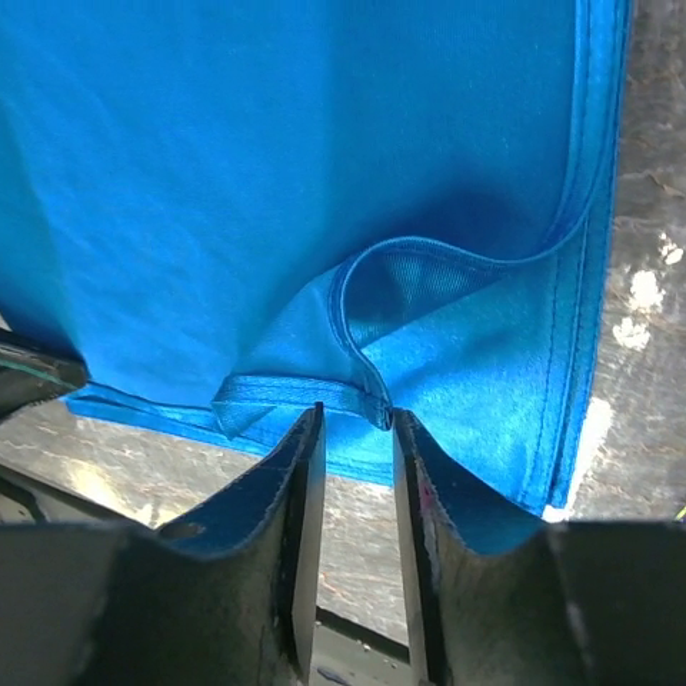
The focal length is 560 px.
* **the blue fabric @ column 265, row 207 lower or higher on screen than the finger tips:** higher
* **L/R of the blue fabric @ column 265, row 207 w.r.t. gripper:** left
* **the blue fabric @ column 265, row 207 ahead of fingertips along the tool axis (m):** 0.060
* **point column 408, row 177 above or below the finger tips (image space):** above
